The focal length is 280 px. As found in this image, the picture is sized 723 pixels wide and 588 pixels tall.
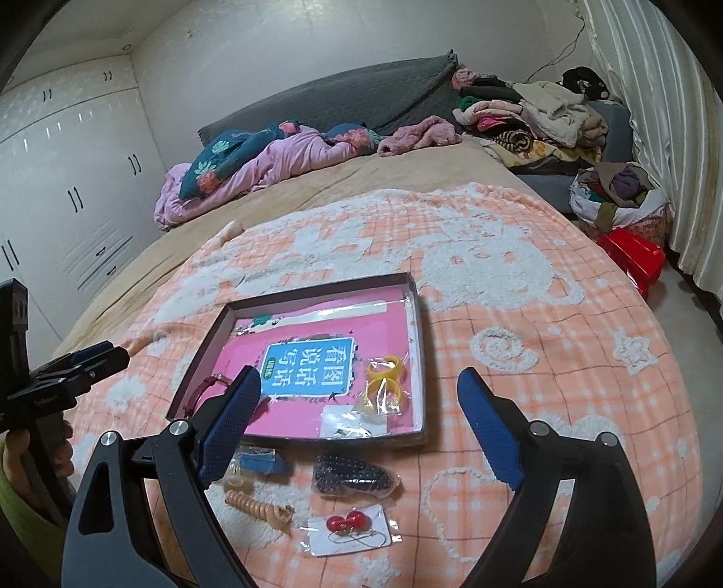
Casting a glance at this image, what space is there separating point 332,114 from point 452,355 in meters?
1.97

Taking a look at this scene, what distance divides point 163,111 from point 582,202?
349.6 cm

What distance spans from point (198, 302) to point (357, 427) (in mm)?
465

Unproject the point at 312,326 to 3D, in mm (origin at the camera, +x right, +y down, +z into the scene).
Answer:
(-64, 40, 383)

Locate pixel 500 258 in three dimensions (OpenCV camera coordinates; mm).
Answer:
(227, -62, 400)

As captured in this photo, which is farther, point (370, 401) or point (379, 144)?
point (379, 144)

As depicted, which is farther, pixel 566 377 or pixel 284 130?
pixel 284 130

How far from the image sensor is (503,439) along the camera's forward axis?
0.230 feet

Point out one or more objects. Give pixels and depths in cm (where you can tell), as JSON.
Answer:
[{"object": "small white card", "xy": [345, 423], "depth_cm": 24.4}, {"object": "tray", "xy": [414, 318]}, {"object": "clear bag", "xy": [385, 385]}]

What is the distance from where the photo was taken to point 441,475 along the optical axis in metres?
0.19

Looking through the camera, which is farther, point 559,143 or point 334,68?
point 334,68

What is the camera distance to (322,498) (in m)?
0.20

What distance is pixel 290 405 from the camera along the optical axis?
0.29 m

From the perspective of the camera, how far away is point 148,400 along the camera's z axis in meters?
0.33

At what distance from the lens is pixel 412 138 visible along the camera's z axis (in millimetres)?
1252

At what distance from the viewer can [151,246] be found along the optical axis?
127.5 centimetres

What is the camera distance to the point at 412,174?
886mm

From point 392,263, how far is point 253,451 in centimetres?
35.8
